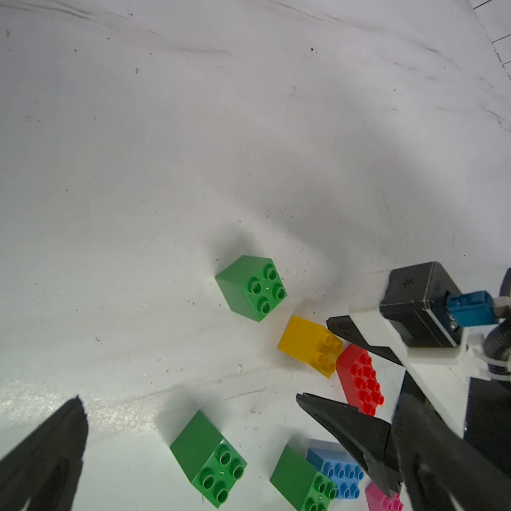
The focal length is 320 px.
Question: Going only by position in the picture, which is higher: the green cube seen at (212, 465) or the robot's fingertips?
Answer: the robot's fingertips

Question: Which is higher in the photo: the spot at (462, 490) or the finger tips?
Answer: the finger tips

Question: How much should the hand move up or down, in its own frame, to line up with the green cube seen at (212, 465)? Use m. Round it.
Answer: 0.13 metres down

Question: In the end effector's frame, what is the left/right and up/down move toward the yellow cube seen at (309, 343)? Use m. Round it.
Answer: 0.07 metres to the right and 0.11 metres down

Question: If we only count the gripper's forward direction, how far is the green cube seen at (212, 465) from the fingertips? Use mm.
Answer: 58 millimetres

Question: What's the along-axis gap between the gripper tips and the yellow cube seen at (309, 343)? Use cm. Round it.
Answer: 13 centimetres

